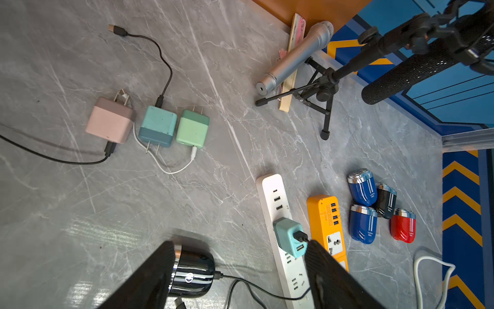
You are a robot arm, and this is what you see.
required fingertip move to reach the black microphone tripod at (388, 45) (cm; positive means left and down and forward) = [-17, -10, 17]
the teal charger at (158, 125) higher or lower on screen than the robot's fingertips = higher
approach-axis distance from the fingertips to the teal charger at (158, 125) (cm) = 17
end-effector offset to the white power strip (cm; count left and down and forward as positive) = [-8, 20, 11]
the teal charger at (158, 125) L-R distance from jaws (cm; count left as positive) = 11
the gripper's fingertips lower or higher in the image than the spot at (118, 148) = lower
